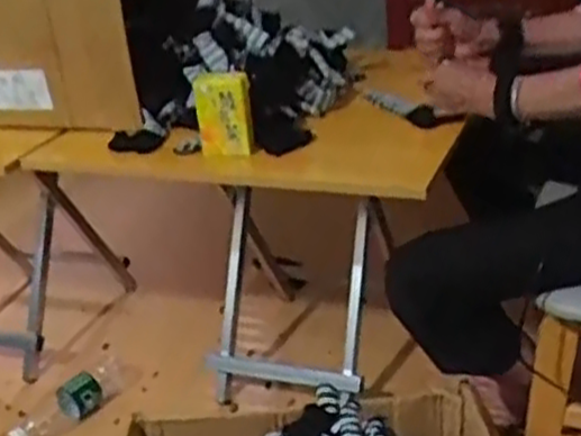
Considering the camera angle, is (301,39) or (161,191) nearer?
(301,39)

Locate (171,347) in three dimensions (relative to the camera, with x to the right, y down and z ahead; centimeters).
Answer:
(-22.7, 24.7, 158.3)

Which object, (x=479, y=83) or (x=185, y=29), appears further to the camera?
(x=185, y=29)

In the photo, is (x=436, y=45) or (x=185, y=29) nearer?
(x=436, y=45)

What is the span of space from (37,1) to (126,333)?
2.297 feet

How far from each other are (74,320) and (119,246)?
0.19 meters

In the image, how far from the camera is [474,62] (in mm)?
1043

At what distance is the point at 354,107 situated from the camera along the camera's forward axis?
46.90 inches

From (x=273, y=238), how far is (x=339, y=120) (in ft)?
1.83

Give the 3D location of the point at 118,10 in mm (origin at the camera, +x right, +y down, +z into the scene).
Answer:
(-226, -273, 1094)

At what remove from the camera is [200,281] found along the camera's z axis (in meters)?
1.64

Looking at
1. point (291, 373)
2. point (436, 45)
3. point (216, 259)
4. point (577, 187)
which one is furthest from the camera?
point (216, 259)

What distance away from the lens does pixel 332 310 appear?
1.60 m

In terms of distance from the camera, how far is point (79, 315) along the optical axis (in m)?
1.72

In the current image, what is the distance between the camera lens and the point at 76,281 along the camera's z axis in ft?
5.73

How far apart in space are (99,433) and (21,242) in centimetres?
48.4

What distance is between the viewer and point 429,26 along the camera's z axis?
101.8 centimetres

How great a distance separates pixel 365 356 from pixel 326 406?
0.55 meters

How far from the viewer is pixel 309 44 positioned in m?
1.21

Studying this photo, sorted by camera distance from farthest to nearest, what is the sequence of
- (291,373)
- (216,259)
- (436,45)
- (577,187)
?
(216,259) → (291,373) → (577,187) → (436,45)

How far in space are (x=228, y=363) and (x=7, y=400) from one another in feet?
1.45

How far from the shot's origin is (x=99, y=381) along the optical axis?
4.829ft

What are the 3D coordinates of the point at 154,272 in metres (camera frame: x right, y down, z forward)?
(-0.278, 0.111, 1.699)
